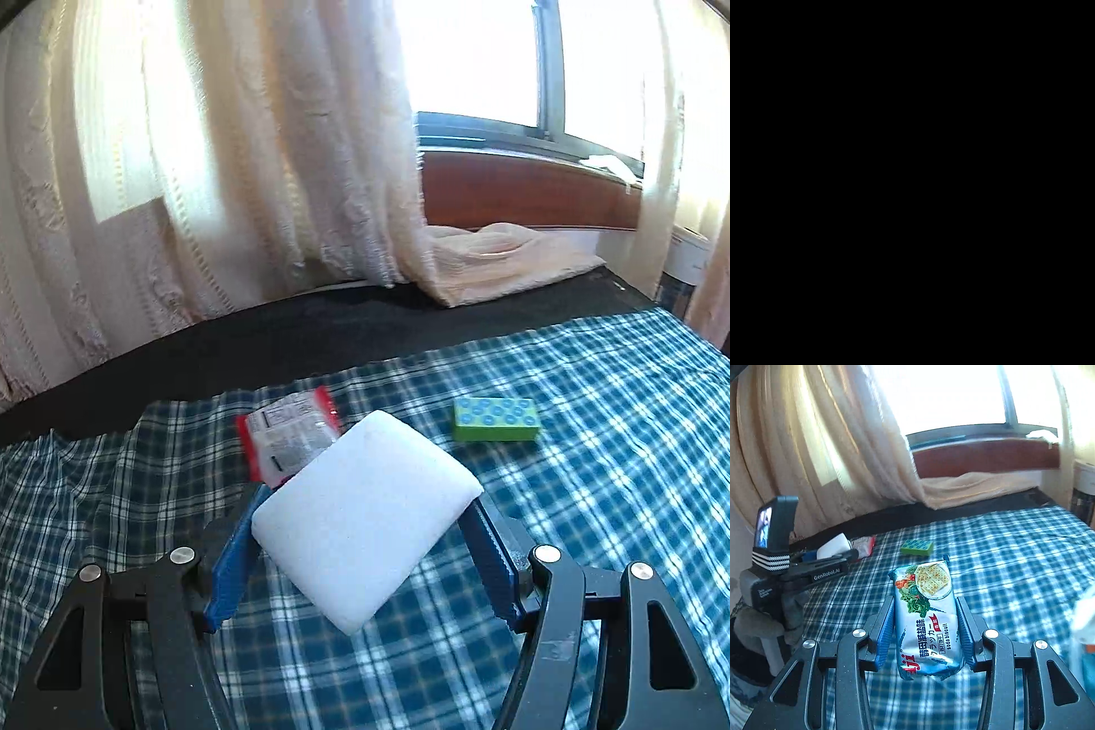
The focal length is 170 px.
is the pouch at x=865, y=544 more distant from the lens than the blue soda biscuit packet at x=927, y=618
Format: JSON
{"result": true}
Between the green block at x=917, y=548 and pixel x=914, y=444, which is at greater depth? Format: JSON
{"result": "pixel x=914, y=444"}
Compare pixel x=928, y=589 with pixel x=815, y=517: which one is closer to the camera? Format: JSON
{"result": "pixel x=928, y=589"}
